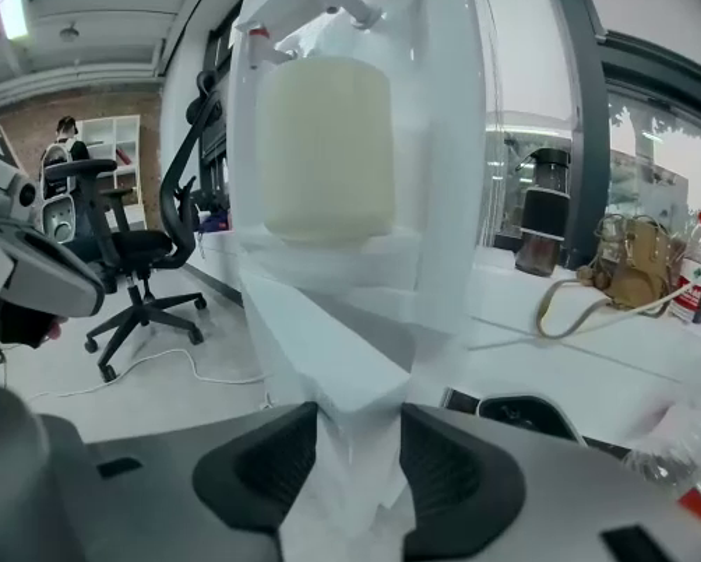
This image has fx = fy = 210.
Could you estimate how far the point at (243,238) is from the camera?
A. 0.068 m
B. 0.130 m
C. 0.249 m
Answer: C
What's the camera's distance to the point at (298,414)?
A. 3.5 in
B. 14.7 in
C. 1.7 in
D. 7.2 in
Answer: A
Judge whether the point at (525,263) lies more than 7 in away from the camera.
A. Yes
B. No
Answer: A
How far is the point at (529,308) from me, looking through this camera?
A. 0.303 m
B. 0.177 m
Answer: A
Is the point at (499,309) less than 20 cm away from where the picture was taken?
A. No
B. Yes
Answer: A
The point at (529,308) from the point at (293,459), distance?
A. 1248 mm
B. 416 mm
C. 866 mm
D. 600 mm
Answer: B
